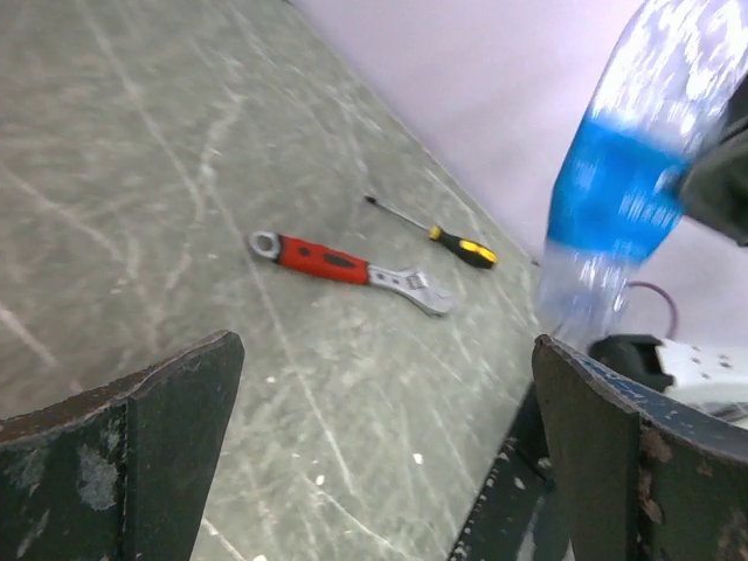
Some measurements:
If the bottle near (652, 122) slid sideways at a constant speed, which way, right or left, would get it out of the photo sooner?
right

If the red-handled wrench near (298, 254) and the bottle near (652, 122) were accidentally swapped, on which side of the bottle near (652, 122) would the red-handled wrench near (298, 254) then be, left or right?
right

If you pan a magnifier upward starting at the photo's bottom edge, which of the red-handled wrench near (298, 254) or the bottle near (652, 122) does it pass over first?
the red-handled wrench

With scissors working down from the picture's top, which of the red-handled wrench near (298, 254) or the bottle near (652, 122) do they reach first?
the bottle

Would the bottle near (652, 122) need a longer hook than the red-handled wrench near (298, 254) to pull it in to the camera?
no

